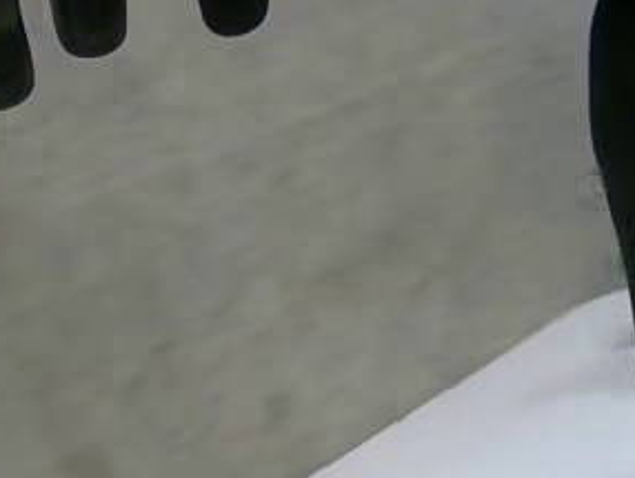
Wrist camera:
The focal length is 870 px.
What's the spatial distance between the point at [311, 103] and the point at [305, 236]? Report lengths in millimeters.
131 millimeters.
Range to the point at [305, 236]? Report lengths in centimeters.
83.6 centimeters.
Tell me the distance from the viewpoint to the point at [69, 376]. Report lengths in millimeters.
689 millimeters.
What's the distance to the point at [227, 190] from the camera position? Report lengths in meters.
0.800 meters.
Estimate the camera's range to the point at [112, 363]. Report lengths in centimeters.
71.1 centimeters.
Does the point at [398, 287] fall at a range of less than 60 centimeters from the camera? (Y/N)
N.
